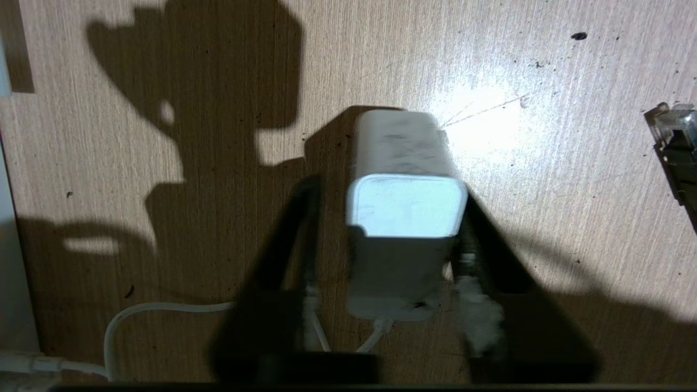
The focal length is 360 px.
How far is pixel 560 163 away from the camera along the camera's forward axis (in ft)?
0.483

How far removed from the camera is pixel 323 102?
14.8cm

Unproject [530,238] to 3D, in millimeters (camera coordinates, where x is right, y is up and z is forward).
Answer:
(79, -17, 154)

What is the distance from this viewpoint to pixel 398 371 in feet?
0.567

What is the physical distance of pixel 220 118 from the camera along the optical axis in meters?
0.150

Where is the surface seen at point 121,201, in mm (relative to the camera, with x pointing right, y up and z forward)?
(-107, 0, 163)

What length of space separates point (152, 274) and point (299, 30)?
0.132 m

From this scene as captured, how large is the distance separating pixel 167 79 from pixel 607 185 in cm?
19.0

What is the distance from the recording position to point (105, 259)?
0.559 feet

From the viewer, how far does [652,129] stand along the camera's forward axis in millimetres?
141

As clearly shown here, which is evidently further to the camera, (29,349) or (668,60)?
(29,349)

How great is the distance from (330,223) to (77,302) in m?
0.137

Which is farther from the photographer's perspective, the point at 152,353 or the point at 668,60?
the point at 152,353

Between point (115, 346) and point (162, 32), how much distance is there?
156mm

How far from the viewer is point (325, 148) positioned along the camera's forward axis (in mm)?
151

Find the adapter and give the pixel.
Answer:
(405, 207)

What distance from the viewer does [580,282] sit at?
0.157 meters
